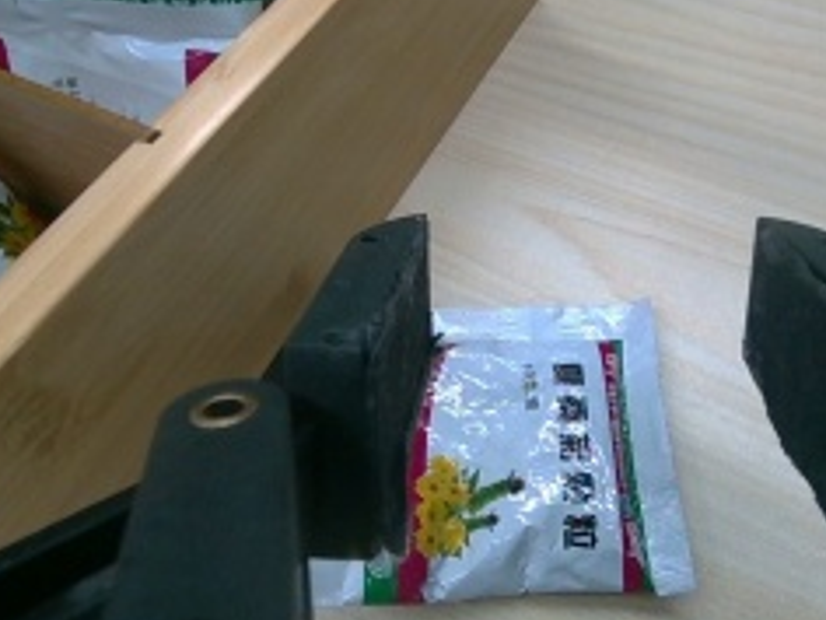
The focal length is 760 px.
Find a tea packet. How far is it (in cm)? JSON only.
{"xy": [544, 488], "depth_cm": 16.3}
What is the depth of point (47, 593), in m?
0.062
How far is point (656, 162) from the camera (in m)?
0.227
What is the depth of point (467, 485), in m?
0.164
